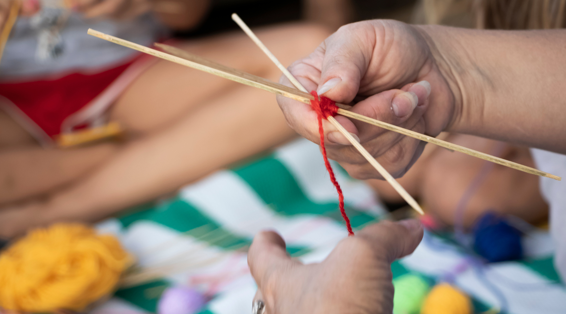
1. Looking at this photo, what's the depth of the blue yarn ball at (x=496, y=239)? No need to be exact.
36 cm
2. How far from point (x=191, y=225) is the blue yarn ball at (x=496, y=239)? No need to be exact.
25 cm
3. Any idea how far point (x=9, y=111) is from point (x=250, y=97)? No need to be exact.
24 cm
4. How far does point (x=9, y=111) lie from the point of view of this shot? No need to be exact.
46 cm
5. hey which is further back, point (x=191, y=225) or point (x=250, y=97)
Point (x=250, y=97)
6. How far from the camera would you say point (x=356, y=192) is? No need to be exact.
45 cm
